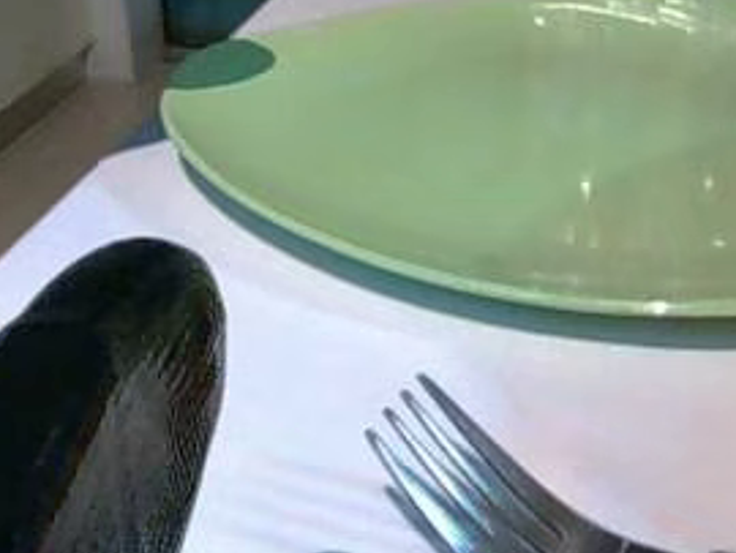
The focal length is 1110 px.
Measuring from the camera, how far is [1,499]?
0.07 meters

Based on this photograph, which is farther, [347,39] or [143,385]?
[347,39]

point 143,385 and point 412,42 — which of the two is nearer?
point 143,385

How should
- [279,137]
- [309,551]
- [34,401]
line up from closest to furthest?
[34,401] → [309,551] → [279,137]

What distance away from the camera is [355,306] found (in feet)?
0.83

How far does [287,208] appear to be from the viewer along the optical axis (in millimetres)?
282

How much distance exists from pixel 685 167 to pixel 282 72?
13.6 cm

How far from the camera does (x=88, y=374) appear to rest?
7.6 cm

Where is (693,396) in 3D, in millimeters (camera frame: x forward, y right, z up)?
(223, 67, -24)

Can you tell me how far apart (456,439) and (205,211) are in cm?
11.3

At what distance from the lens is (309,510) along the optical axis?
199 millimetres

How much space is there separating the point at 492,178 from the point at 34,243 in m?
0.12

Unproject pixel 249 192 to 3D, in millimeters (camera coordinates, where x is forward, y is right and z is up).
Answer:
(283, -30, 22)

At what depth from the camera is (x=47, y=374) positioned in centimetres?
7.6

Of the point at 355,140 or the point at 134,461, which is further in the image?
the point at 355,140

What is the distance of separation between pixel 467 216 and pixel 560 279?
0.132 ft

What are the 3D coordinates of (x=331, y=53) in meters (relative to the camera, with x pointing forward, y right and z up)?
(0.377, -0.012, 0.078)

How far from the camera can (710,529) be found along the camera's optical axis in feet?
0.63

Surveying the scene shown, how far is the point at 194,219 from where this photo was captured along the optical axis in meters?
0.29

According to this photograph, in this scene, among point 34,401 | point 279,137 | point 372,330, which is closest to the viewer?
point 34,401

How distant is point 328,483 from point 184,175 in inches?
5.34

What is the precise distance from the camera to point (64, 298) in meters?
0.09

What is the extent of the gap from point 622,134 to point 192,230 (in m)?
0.14
